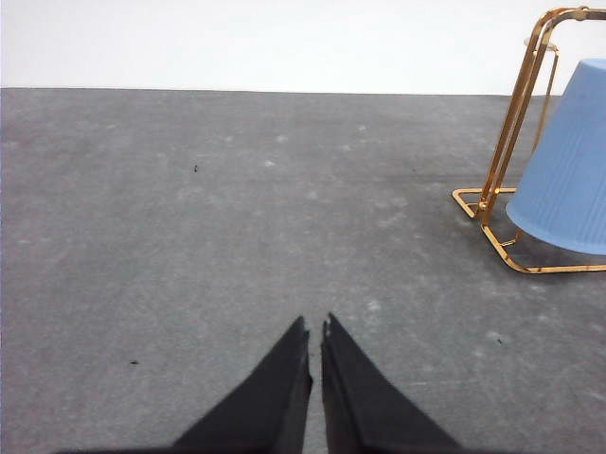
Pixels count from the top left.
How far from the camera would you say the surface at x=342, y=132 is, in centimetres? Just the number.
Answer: 56.0
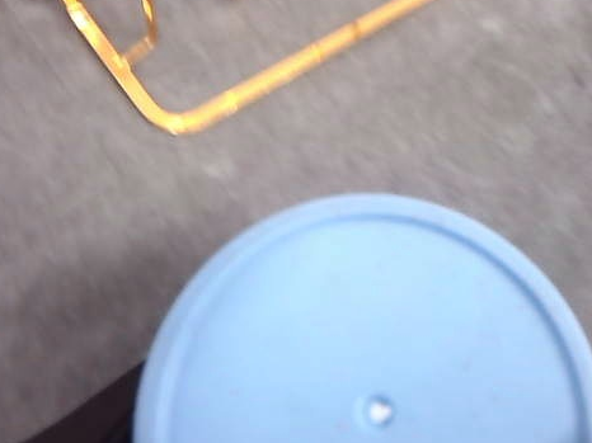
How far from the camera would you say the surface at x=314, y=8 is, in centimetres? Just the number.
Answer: 22.6
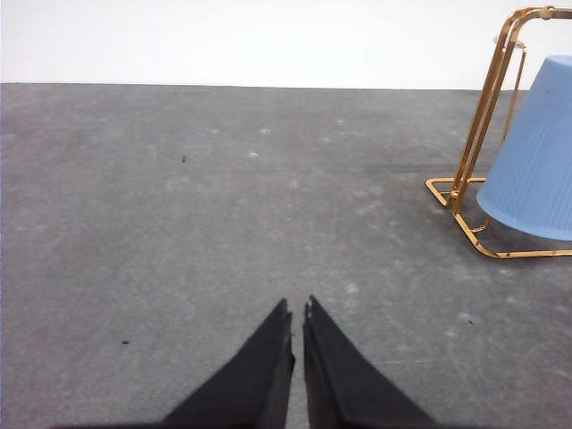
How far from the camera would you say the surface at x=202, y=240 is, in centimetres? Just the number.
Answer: 33.2
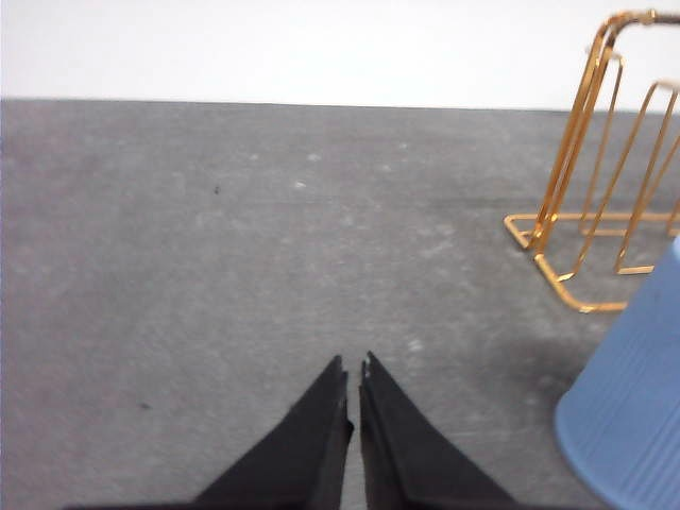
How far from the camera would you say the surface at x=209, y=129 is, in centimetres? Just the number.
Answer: 58.7
